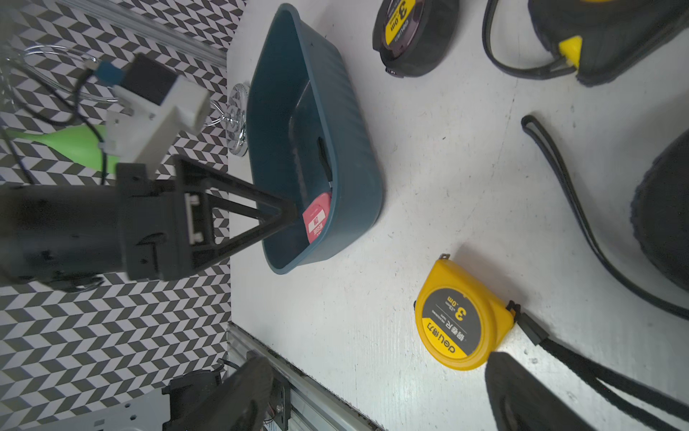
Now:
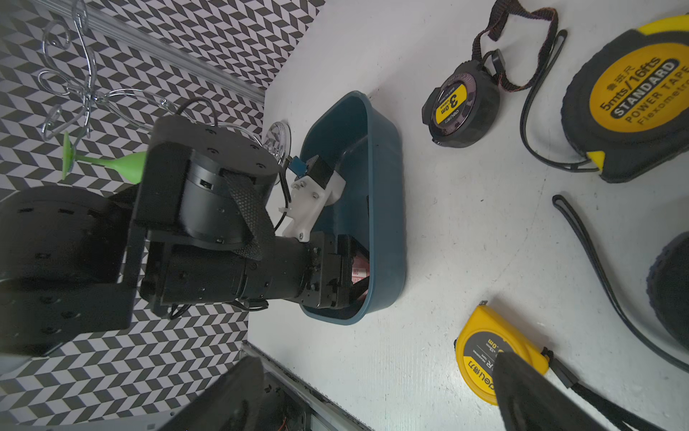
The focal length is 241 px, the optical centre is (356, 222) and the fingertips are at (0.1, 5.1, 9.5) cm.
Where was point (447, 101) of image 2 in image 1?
[396, 13]
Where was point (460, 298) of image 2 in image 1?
[423, 255]
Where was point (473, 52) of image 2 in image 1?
out of view
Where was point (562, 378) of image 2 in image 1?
[529, 334]
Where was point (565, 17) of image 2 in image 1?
out of view
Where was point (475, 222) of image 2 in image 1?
[437, 166]
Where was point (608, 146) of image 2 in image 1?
[585, 30]
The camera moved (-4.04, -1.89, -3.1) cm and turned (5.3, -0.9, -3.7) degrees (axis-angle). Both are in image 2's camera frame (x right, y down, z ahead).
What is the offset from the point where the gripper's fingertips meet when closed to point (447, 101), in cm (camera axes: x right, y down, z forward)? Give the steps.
In image 1: (396, 13)
Lens distortion: small
Without the rotation = (396, 13) rotated by (-5.3, 0.9, 3.7) degrees = (409, 52)
Parallax in y = 52 − 101 = -49 px
Pixels from centre = 52 − 222 = -170 px
Depth = (focal length × move down − pixels from centre × move ahead) ÷ parallax = (241 × (-1.89) − (-170) × (-3.1)) ÷ (-49) = (-455.49 − 527) ÷ (-49) = -982.49 ÷ (-49) = 20.1 cm
Right of the camera ≈ 7.5 cm
Down from the camera ≈ -9.4 cm
Offset = (right, down, depth) − fingertips = (7.5, -9.4, 20.1) − (0.1, 5.1, 9.5) = (7.4, -14.5, 10.6) cm
Is that point where the fingertips would close? no
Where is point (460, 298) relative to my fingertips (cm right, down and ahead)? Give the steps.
In image 1: (423, 255)
Lens distortion: small
Without the rotation = (423, 255) rotated by (-5.3, 0.9, 3.7) degrees = (425, 283)
Parallax in x = 425 − 460 = -35 px
Pixels from centre = 425 − 356 = 69 px
Depth = (focal length × move right − pixels from centre × move ahead) ÷ parallax = (241 × (-4.04) − 69 × (-3.1)) ÷ (-35) = (-973.64 − (-213.9)) ÷ (-35) = -759.74 ÷ (-35) = 21.7 cm
Right of the camera ≈ 9.3 cm
Down from the camera ≈ 6.4 cm
Offset = (right, down, depth) − fingertips = (9.3, 6.4, 21.7) − (0.1, 5.1, 9.5) = (9.2, 1.3, 12.2) cm
Is that point where the fingertips would close? no
